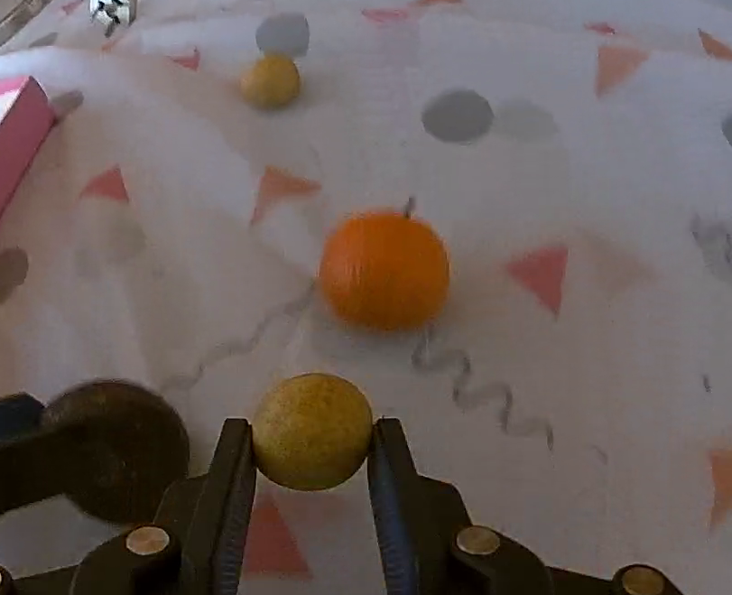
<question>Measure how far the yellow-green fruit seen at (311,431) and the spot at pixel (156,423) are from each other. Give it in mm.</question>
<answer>About 60 mm</answer>
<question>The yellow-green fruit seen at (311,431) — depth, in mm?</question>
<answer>About 108 mm</answer>
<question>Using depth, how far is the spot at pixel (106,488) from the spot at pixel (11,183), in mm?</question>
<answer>About 181 mm</answer>
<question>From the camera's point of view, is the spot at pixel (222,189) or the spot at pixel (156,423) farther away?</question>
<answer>The spot at pixel (222,189)</answer>
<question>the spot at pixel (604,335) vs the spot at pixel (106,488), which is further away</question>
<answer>The spot at pixel (604,335)</answer>
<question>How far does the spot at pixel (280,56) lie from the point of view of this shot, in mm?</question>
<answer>About 238 mm</answer>
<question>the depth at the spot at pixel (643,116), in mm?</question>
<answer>About 216 mm</answer>
